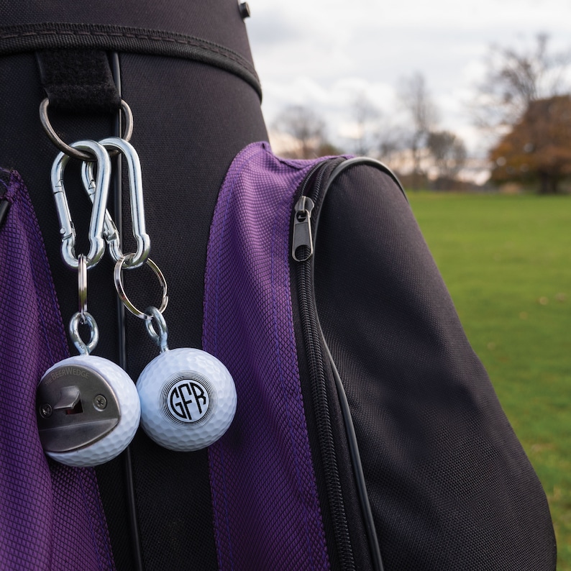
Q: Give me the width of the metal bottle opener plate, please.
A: 3.6 centimeters
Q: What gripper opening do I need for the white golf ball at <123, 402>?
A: 4.3 centimeters
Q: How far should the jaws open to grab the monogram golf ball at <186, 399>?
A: 4.3 centimeters
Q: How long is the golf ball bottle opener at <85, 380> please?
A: 12.9 centimeters
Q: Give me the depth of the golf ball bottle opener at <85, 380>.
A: 35.0 centimeters
